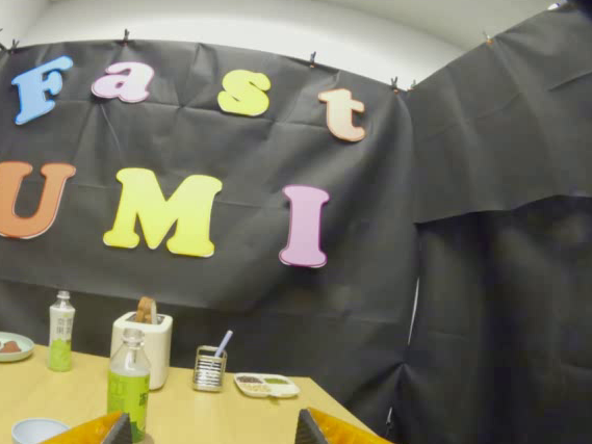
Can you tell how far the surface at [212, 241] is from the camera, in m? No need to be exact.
0.99 metres
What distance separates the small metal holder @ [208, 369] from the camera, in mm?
685 millimetres
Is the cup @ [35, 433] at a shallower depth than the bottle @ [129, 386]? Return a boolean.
True
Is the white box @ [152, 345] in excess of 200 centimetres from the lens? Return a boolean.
False
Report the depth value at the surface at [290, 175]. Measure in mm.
1130 millimetres
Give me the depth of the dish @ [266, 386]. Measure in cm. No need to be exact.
72 centimetres
